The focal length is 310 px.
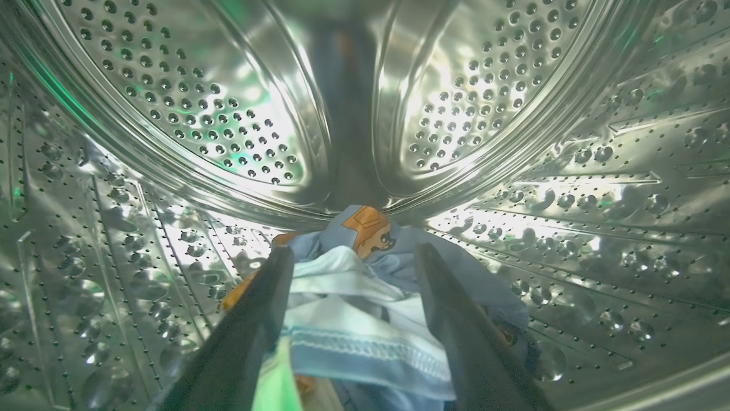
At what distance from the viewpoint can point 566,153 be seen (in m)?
0.255

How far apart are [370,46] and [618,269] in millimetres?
235

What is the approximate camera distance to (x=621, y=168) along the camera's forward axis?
21.2 cm

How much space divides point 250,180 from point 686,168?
1.117 ft

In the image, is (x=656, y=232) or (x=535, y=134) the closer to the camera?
(x=656, y=232)

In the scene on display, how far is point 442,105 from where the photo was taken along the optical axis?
11.13 inches

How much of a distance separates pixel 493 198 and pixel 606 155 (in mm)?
96

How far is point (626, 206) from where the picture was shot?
0.201 metres

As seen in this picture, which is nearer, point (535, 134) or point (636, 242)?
point (636, 242)

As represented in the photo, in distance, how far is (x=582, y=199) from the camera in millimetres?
229

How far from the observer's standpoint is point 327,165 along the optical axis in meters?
0.309

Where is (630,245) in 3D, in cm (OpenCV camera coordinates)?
(16.9, 2.5, 19.0)

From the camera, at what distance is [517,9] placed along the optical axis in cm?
23.6

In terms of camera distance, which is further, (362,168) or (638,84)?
(362,168)

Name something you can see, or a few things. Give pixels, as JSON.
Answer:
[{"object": "clothes", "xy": [362, 310]}]

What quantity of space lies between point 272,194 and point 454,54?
0.727ft

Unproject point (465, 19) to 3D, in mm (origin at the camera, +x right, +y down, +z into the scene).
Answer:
(82, -150, 239)

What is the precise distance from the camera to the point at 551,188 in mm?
254
